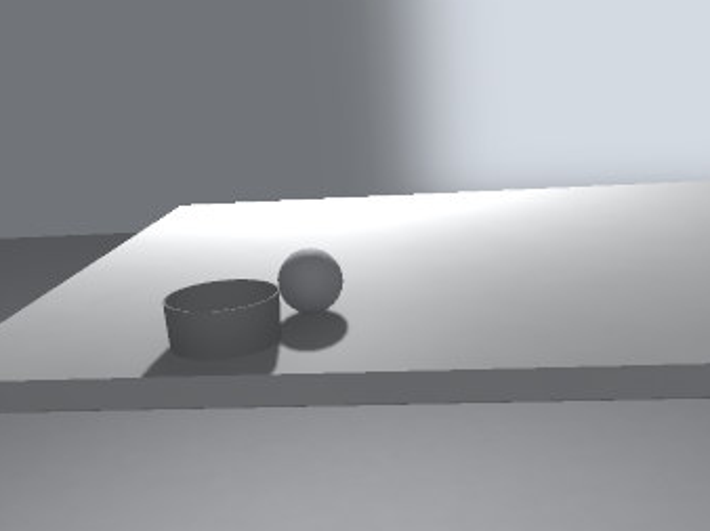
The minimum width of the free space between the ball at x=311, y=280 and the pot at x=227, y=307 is 22 mm.
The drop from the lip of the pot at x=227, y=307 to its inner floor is 40 mm.
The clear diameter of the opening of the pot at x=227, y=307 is 105 mm.
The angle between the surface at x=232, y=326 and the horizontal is 88°.
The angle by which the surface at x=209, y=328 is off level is 88°.
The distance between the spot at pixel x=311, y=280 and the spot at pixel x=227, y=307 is 91 mm.
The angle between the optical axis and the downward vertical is 76°.
